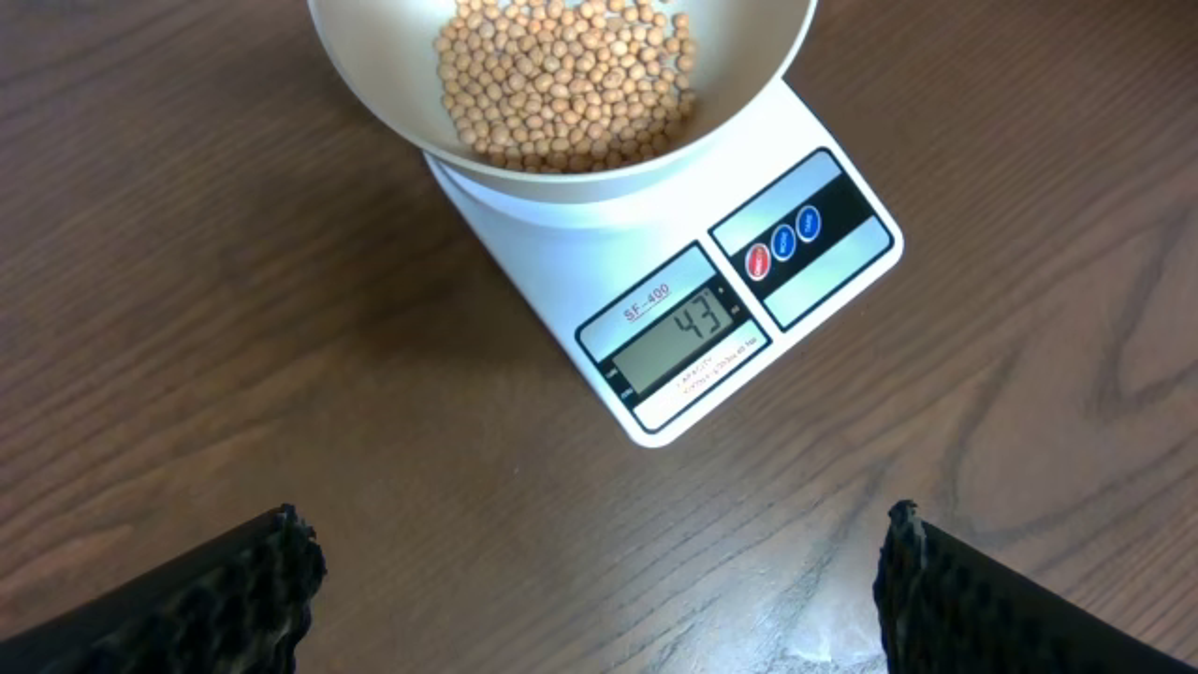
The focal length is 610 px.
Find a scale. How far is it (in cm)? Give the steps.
Position in the image: (697, 270)
Edges: (536, 310), (806, 106)
Size in pixels = √((806 − 536)² + (310 − 106)²) = 338 px
Real size ≈ 15.2 cm
Depth = focal length × real size / size in pixels = 610 × 15.2 / 338 = 27.4 cm
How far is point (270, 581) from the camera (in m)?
0.087
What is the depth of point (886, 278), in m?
0.281
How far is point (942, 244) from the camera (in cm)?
28.4
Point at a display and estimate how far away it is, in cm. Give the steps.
Position in the image: (697, 321)
Edges: (625, 375), (721, 304)
Size in pixels = √((721 − 625)² + (375 − 304)²) = 119 px
Real size ≈ 5.1 cm
Depth = focal length × real size / size in pixels = 610 × 5.1 / 119 = 26.1 cm
